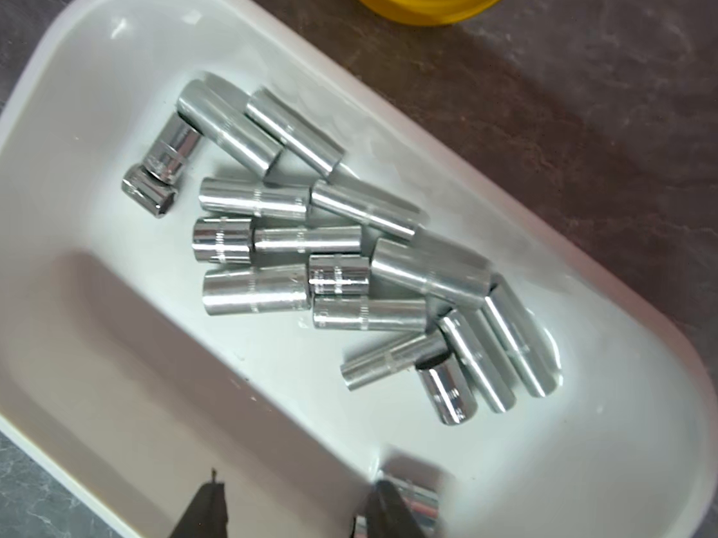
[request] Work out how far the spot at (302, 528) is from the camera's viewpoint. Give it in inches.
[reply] Roughly 7.8 in from the viewpoint.
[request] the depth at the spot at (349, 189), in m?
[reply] The camera is 0.195 m from the spot at (349, 189).
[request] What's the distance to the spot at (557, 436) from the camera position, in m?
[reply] Looks like 0.203 m.
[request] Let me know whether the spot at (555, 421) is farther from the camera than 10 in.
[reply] no
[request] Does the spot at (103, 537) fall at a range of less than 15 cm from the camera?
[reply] no
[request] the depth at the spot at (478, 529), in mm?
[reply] 207 mm, roughly.
